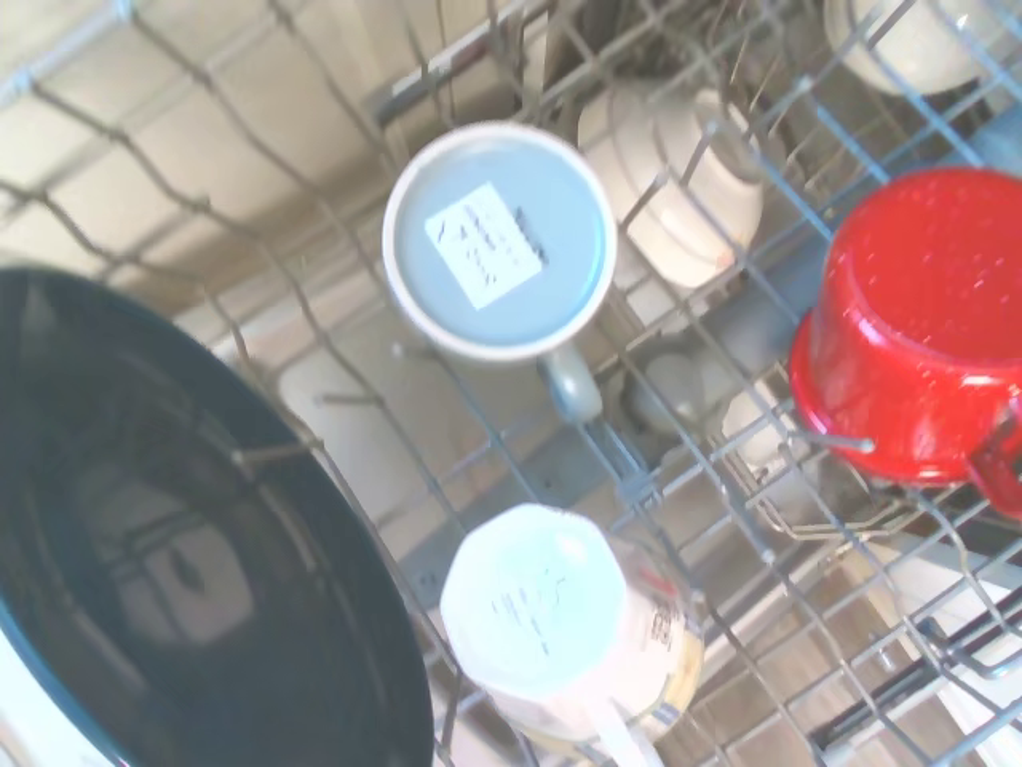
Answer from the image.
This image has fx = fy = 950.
From the image, the width of the mug located at [499, 219] is estimated at 0.07 m.
The 3D distance between the white label located at [487, 254] and the mug located at [499, 219] comes to 0.01 m.
